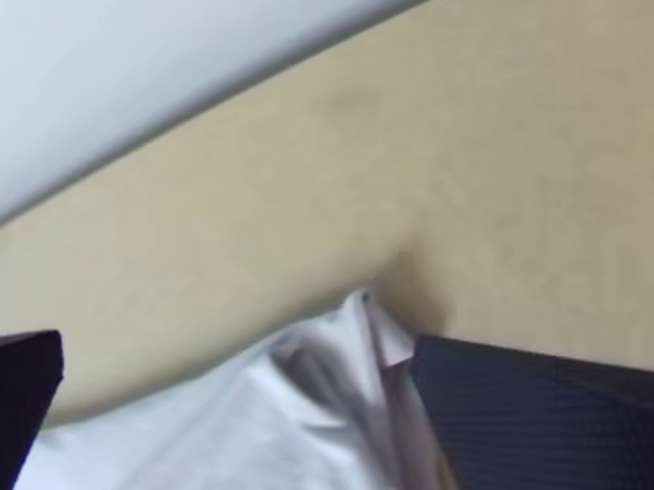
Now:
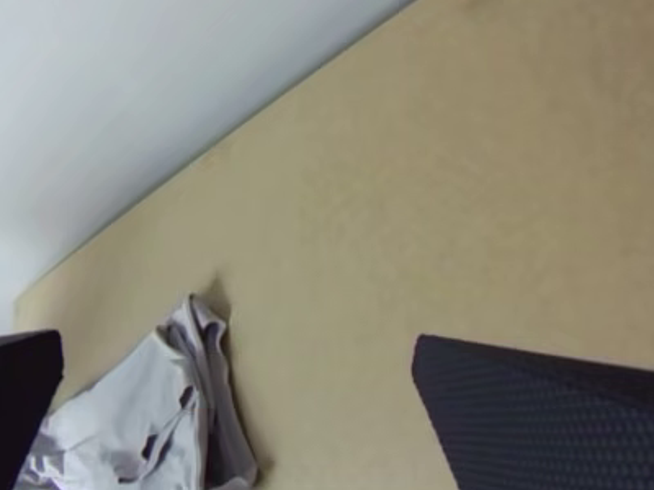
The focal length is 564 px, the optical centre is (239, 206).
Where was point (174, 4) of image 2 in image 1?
out of view
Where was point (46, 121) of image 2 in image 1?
out of view
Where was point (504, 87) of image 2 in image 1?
[371, 234]
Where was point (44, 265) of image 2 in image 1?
out of view
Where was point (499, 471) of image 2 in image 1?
on the gripper
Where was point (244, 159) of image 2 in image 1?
[28, 257]
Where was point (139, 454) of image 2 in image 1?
out of view
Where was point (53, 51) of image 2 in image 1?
out of view
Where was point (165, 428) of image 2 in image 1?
out of view
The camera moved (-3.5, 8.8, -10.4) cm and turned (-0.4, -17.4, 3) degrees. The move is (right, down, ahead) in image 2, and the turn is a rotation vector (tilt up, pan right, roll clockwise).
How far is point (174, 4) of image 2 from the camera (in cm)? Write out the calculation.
Match in image 1: out of view, so can't triangulate
Depth: about 45.3 cm
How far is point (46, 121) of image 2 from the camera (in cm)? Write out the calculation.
Match in image 1: out of view, so can't triangulate
Depth: about 56.6 cm
